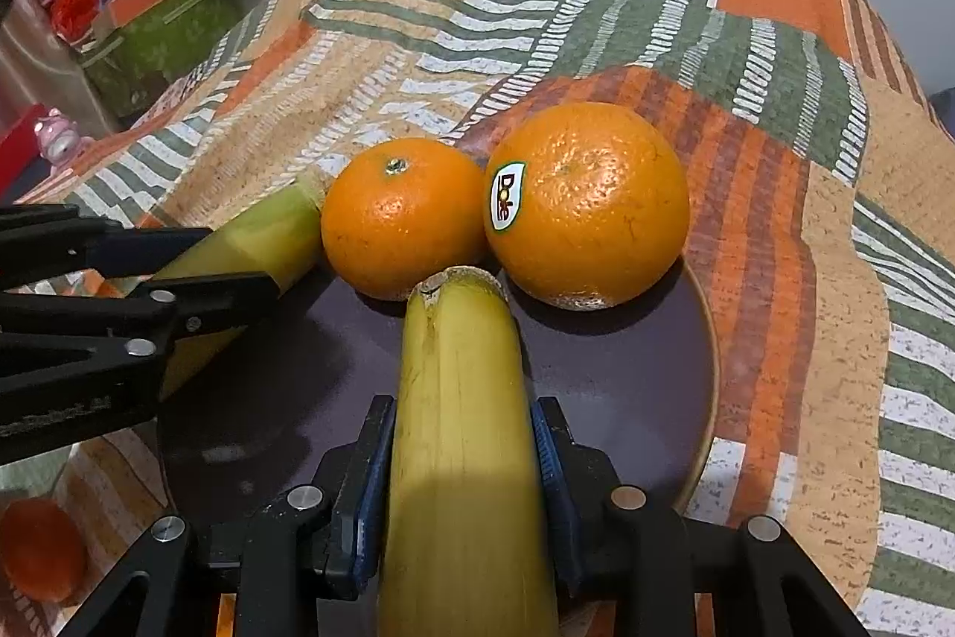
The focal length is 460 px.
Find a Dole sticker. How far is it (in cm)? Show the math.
Location: (507, 197)
Edges: (501, 229), (509, 163)
Span in pixels = √((509 − 501)² + (229 − 163)²) = 66 px
True span ≈ 2.0 cm
Depth = focal length × true span / span in pixels = 460 × 2.0 / 66 = 13.9 cm
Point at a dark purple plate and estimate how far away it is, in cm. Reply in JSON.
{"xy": [624, 373], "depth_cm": 13.3}
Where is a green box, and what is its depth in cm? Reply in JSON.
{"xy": [155, 38], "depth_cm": 96.9}
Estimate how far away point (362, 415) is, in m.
0.148
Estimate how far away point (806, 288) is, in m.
0.134
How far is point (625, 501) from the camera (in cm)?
7.3
